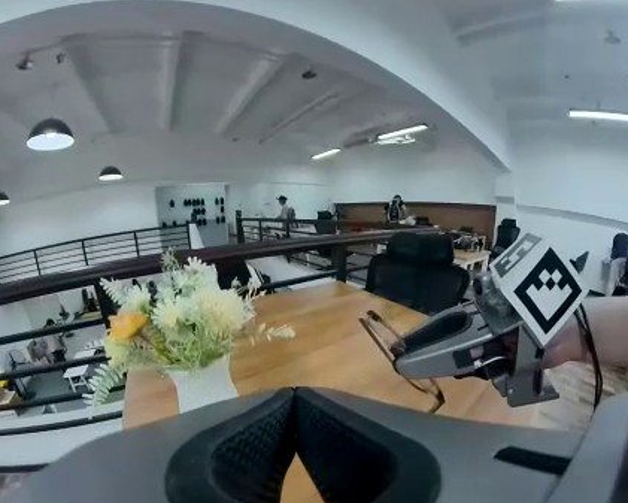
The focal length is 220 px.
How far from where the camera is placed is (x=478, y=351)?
6.43 inches

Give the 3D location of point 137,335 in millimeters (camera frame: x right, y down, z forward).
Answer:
(-173, 79, 173)

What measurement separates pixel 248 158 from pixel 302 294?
6.636 meters

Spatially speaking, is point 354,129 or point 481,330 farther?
point 354,129

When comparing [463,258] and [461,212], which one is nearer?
[463,258]

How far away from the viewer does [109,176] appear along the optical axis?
368.3cm

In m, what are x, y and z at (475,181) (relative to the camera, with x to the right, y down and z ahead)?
(3.915, -1.783, 4.954)

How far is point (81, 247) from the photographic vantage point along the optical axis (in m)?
4.227

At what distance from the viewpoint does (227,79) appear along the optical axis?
12.001ft

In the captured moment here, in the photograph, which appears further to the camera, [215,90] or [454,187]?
[454,187]

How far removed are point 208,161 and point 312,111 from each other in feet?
10.763

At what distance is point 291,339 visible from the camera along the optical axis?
2.150 feet

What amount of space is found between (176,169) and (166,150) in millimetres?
608

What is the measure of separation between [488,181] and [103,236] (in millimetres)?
9785

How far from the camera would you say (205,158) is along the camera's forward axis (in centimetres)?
592.8

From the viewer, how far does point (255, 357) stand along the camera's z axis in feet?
1.808

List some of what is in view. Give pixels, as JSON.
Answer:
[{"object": "glasses", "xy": [382, 335]}]

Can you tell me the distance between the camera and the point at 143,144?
4.800 meters
